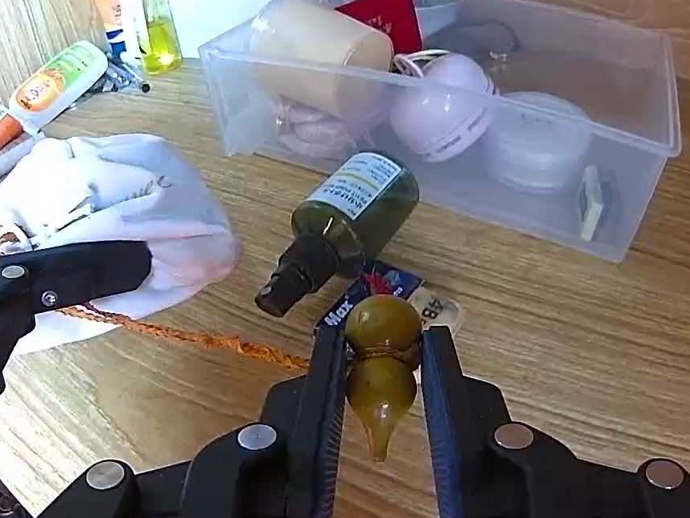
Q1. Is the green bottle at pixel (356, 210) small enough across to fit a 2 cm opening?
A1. no

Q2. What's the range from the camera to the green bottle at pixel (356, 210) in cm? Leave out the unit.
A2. 21.0

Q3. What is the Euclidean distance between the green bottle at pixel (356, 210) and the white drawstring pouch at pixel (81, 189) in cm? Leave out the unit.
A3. 11.2

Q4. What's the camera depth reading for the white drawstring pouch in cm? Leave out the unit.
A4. 13.8

